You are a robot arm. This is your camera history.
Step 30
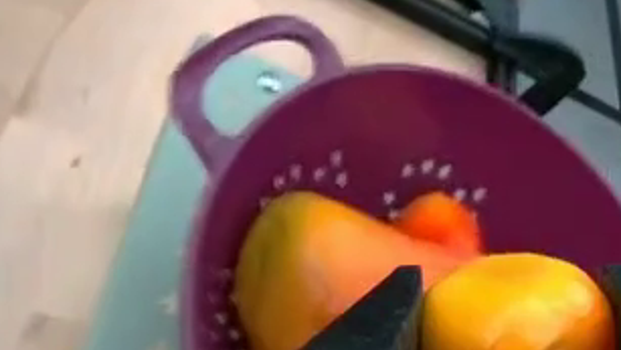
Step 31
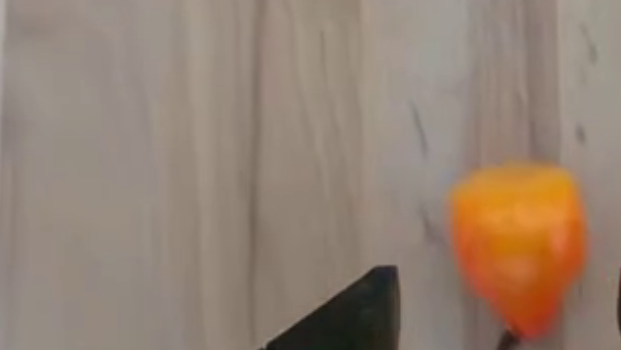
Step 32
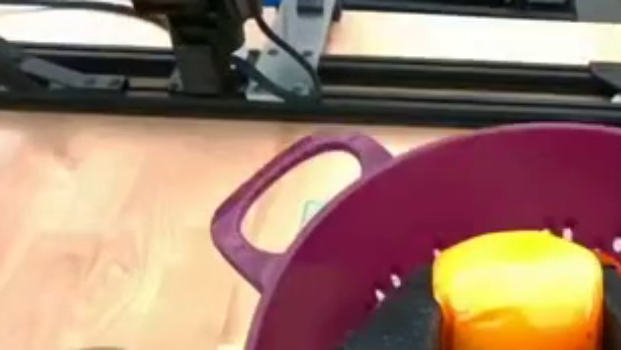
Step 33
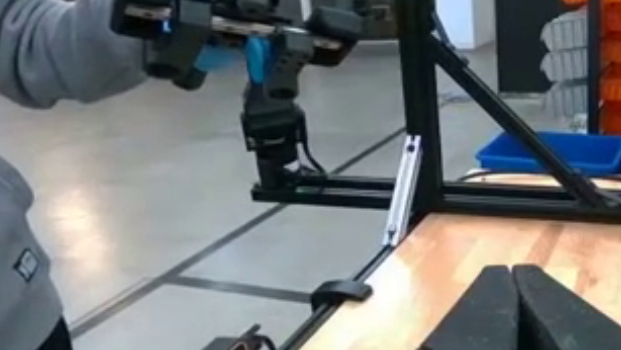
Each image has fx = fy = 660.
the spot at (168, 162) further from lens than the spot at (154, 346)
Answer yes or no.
Yes.
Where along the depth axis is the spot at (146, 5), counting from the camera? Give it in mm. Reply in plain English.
Seen from the camera, the spot at (146, 5) lies at a depth of 529 mm.
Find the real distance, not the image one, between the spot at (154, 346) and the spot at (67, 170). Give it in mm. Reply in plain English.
Straight-line distance, the spot at (154, 346) to the spot at (67, 170): 2583 mm.
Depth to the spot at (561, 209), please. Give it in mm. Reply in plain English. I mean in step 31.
Looking through the camera, the spot at (561, 209) is about 117 mm away.
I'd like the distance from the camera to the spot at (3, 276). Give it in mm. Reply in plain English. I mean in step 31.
In camera coordinates, the spot at (3, 276) has a depth of 179 mm.
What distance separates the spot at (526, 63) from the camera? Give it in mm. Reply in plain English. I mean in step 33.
The camera is separated from the spot at (526, 63) by 4788 mm.
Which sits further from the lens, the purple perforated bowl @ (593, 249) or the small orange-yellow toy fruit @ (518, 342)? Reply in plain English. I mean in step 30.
Looking at the small orange-yellow toy fruit @ (518, 342) and the purple perforated bowl @ (593, 249), the one further back is the purple perforated bowl.
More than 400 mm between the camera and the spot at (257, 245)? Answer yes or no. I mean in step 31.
No.
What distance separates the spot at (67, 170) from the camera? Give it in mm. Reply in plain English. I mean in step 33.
The spot at (67, 170) lies at roughly 4626 mm from the camera.
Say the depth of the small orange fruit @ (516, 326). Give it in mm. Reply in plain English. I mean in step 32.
The camera is separated from the small orange fruit @ (516, 326) by 81 mm.
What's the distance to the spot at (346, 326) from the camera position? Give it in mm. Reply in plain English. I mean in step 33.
From the look of it, the spot at (346, 326) is 620 mm from the camera.
